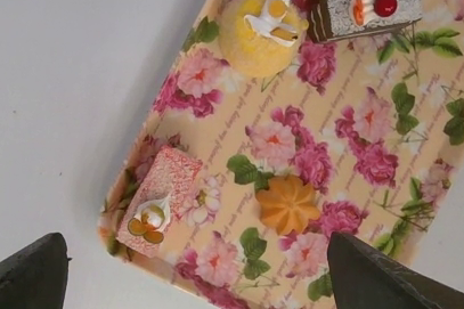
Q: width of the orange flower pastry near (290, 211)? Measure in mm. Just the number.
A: 40
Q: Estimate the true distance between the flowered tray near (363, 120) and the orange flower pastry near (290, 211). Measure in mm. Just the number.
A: 84
